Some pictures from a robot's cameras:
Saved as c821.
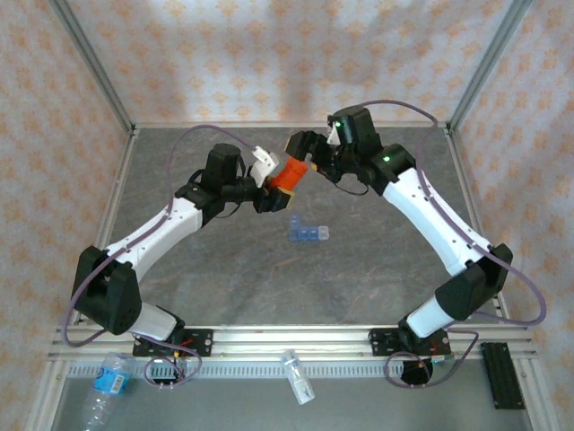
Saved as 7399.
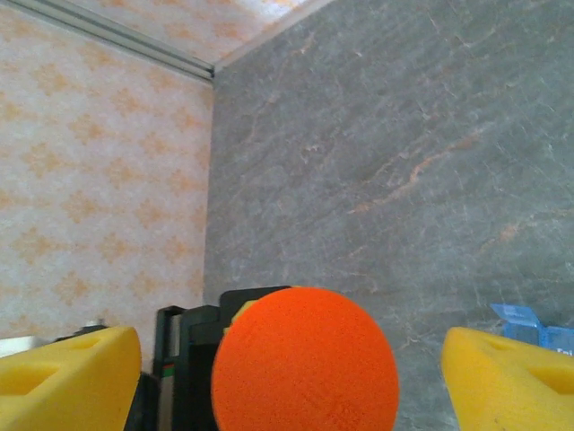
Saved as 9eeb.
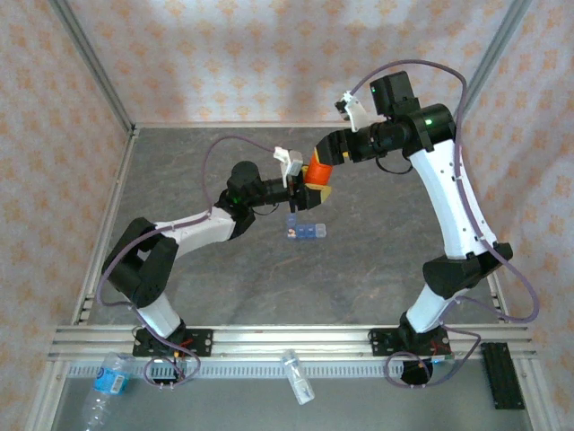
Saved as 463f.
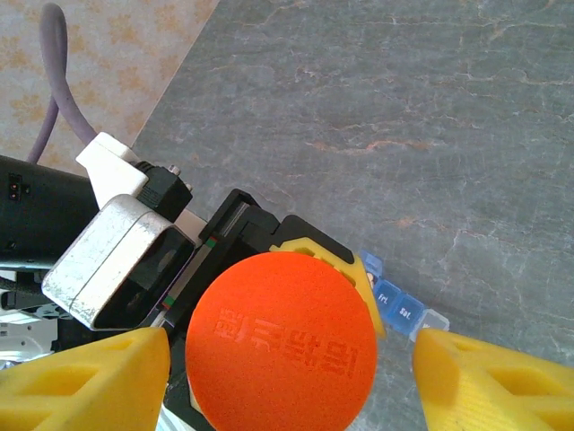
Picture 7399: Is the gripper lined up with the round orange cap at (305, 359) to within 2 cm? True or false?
true
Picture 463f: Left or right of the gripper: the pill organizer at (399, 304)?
right
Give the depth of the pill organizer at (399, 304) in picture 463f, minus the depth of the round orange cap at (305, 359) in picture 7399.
29 cm
